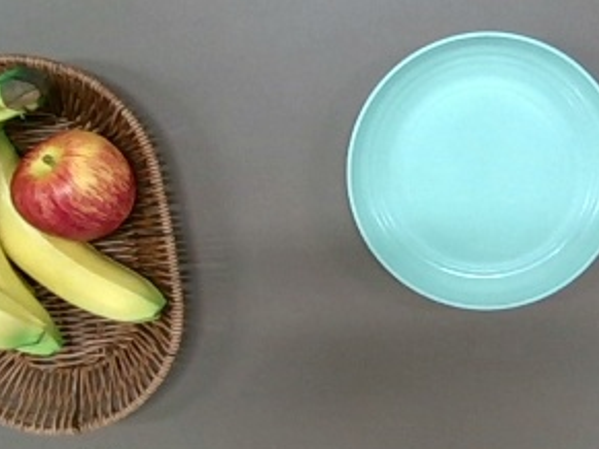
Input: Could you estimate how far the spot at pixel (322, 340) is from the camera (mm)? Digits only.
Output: 619
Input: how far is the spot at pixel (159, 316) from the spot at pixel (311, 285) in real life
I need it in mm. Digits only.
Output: 113
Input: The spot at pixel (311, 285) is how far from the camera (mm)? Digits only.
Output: 611
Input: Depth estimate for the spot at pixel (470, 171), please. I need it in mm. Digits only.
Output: 569
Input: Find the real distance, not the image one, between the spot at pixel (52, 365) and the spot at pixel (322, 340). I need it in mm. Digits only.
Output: 208
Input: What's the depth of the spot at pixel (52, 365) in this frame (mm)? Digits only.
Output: 649
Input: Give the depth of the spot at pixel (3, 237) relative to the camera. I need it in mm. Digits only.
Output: 578
